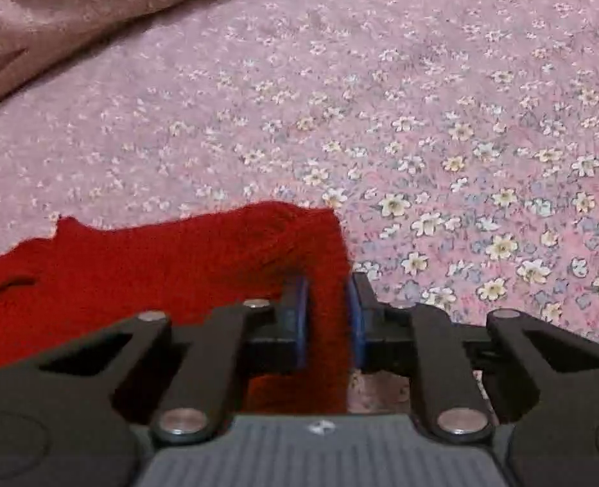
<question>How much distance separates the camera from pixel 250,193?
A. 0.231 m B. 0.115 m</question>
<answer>A</answer>
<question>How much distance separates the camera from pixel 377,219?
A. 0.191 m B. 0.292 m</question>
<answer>A</answer>
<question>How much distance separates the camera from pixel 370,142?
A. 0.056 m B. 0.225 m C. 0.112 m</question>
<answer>B</answer>
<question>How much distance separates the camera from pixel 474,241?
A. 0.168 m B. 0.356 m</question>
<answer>A</answer>
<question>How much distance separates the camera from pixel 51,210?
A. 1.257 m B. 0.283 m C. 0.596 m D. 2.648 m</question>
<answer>B</answer>
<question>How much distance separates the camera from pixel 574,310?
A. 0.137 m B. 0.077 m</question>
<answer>A</answer>
